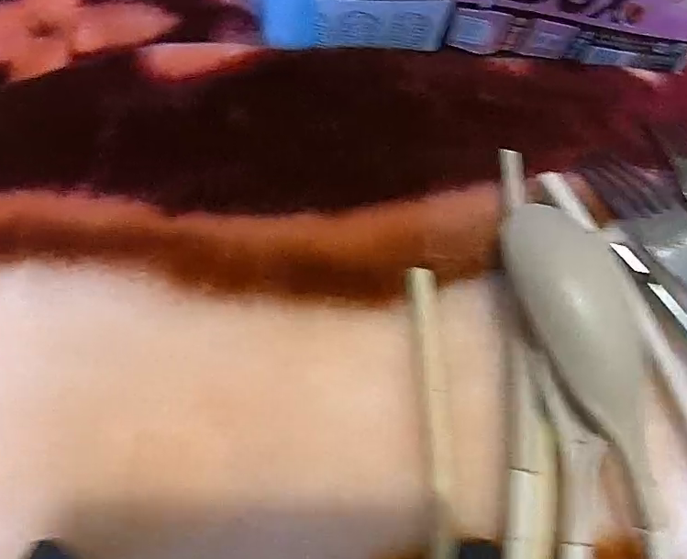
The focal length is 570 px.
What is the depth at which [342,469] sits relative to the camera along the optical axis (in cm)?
11.4

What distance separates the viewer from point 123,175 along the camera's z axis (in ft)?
0.473

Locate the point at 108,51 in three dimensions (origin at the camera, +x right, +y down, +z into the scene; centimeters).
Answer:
(-8.5, -9.1, 19.2)

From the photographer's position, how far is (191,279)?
0.130 meters

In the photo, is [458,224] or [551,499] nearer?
[551,499]

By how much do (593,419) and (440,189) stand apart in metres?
0.071

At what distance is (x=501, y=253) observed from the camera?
0.143 meters

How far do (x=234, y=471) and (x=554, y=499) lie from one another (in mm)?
72

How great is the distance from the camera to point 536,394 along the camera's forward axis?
0.124 m

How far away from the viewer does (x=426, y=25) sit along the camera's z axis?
175 millimetres

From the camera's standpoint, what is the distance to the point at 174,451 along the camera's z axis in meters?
0.112

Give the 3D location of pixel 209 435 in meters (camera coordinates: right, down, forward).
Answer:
(-0.028, 0.033, 0.114)

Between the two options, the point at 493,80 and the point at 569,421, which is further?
the point at 493,80

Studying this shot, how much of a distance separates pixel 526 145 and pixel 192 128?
0.098m

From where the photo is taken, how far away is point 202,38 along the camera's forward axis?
0.647ft

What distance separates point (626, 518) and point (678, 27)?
186 mm

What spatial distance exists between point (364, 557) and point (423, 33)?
159 mm

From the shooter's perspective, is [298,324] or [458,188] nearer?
[298,324]

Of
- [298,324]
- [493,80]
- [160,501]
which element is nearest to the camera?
[160,501]

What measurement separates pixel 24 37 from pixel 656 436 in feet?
0.836

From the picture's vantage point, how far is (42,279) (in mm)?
127

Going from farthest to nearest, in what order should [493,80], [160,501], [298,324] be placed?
[493,80] → [298,324] → [160,501]

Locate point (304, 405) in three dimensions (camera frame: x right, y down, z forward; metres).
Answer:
(-0.008, 0.027, 0.120)
